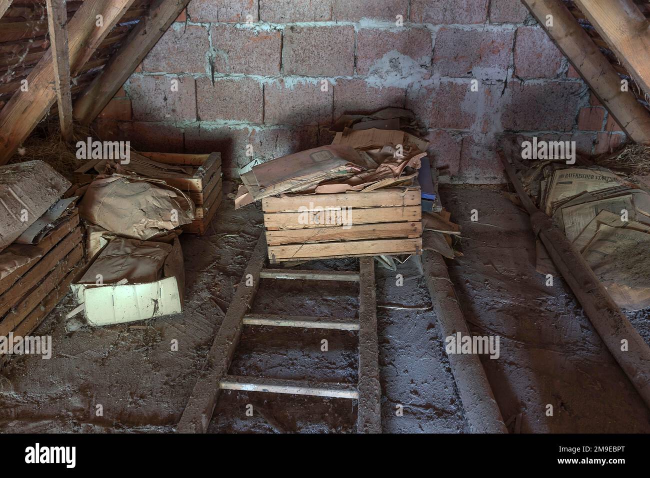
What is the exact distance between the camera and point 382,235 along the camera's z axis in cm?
310

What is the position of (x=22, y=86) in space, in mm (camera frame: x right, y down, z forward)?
(-1806, -914, 3229)

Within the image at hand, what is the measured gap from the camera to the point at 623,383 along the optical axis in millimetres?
2412

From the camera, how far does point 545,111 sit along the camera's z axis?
423 cm

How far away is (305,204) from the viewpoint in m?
3.00

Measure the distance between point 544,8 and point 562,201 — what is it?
1.35 metres

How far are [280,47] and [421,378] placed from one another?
2.78m

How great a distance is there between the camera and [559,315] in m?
2.87

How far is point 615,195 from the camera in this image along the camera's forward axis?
11.9 feet

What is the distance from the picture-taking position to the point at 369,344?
249cm

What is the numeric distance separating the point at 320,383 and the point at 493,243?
1819 millimetres

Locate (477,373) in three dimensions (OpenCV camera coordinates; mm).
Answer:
(651, 575, 2303)

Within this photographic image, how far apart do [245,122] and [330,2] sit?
3.67 ft

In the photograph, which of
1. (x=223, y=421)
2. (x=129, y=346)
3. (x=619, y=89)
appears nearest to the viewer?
(x=223, y=421)

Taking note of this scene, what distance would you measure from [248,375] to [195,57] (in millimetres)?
2763

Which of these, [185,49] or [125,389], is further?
[185,49]

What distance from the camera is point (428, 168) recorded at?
148 inches

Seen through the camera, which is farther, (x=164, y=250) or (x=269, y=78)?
(x=269, y=78)

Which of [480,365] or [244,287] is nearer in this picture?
[480,365]

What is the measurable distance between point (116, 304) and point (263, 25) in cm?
244

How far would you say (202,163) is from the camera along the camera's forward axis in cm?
396

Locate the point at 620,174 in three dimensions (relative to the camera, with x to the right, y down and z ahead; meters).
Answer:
(2.07, -0.45, 3.79)

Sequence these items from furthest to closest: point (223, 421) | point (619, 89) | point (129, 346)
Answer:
point (619, 89) → point (129, 346) → point (223, 421)
